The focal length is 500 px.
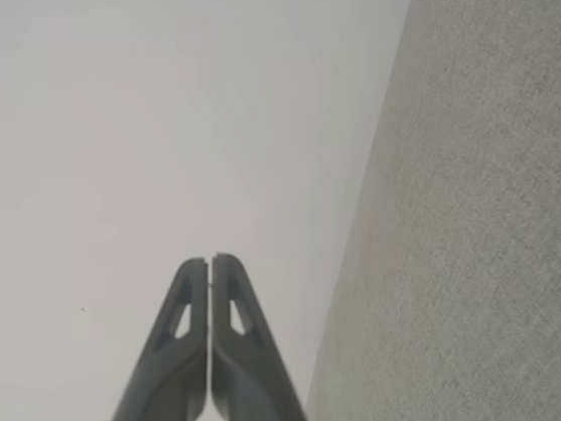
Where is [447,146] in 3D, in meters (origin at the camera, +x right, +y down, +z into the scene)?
(0.090, -0.035, 0.284)

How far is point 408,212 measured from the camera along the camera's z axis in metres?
0.334

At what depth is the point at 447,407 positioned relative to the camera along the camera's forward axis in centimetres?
27.7

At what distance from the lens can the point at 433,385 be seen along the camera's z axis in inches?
11.48

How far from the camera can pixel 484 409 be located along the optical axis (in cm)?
24.5

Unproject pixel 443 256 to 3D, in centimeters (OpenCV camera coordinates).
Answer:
(8.7, 2.4, 28.4)

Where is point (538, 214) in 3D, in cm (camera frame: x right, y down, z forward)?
(10.0, 0.1, 21.1)

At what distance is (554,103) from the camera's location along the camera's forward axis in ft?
0.663

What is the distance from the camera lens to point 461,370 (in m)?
0.263

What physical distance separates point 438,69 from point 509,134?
0.085 m

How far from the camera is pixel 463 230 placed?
26.4 centimetres

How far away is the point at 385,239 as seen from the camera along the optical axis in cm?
37.4

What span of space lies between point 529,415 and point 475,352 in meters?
0.040

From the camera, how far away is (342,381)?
46.8cm
